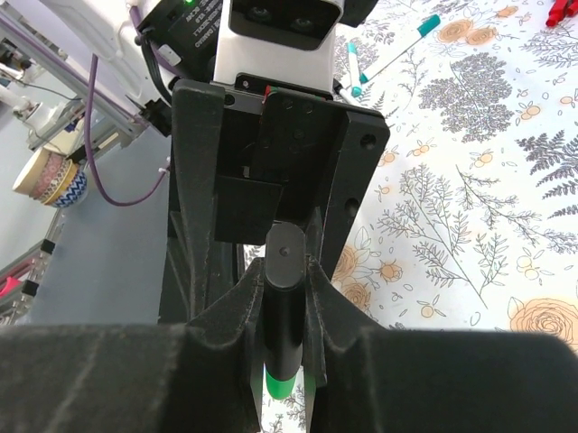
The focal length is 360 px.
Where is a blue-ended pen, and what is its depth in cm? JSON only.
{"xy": [432, 22], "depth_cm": 45.0}
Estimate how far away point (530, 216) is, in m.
0.267
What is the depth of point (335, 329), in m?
0.076
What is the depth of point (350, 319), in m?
0.083
